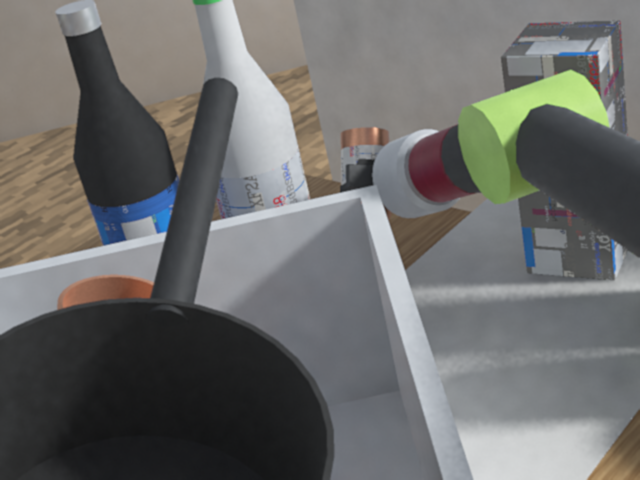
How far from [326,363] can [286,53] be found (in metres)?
2.62

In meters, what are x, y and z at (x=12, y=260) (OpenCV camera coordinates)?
(-0.743, 0.050, 2.547)

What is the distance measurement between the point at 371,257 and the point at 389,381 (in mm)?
109

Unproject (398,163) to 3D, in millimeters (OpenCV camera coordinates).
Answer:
(59, -58, 798)

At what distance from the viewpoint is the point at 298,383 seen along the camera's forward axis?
478 millimetres

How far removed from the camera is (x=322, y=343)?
0.77m

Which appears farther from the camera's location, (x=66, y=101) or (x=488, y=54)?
(x=66, y=101)

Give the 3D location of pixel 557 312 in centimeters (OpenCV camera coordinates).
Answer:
(19.1, 5.8, 84.7)

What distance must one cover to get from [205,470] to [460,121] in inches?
12.01

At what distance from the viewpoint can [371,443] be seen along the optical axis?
750 mm

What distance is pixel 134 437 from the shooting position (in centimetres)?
55.2

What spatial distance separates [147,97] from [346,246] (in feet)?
8.71

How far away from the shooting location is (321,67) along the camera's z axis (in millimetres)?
1324

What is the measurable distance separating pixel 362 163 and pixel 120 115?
19.3cm

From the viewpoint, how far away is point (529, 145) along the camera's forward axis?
0.65 m

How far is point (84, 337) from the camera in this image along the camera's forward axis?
1.653ft

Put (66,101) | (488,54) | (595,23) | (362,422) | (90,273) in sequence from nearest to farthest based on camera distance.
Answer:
(90,273) → (362,422) → (595,23) → (488,54) → (66,101)

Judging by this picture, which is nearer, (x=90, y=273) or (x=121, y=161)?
(x=90, y=273)

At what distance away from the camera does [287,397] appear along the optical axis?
491mm

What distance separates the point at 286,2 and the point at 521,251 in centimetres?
242.4

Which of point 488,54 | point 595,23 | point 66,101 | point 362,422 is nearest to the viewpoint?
point 362,422

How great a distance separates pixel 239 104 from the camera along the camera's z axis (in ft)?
2.66
